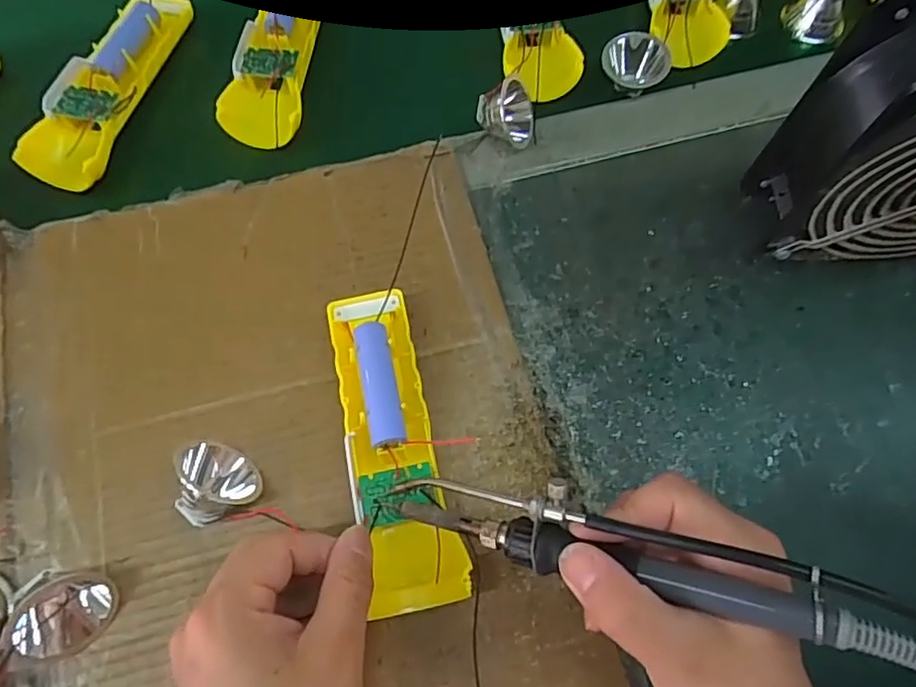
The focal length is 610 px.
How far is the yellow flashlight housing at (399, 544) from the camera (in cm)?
30.2
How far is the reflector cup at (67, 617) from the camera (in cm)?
27.4
